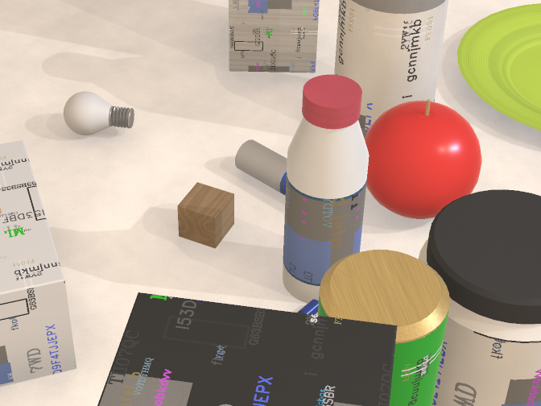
**Question:** How far off is the cube seen at column 206, row 215 from whoever took this picture? (Unit: mm)
**Answer:** 648 millimetres

**Question:** the depth at the surface at column 530, row 142? (Unit: mm)
**Answer:** 751 millimetres

**Question:** What is the distance between the camera and the bulb seen at column 94, row 113? (Unit: mm)
**Answer:** 728 millimetres

**Question:** what's the real distance the jar seen at column 513, row 298 to the bulb seen at column 94, row 113
(Unit: mm)
**Answer:** 358 millimetres

**Question:** Say which is more distant from the camera: the bottle seen at column 324, row 184 or the jar seen at column 513, row 298.
**Answer:** the bottle

**Question:** the depth at the surface at column 270, row 122? (Unit: mm)
**Answer:** 762 millimetres

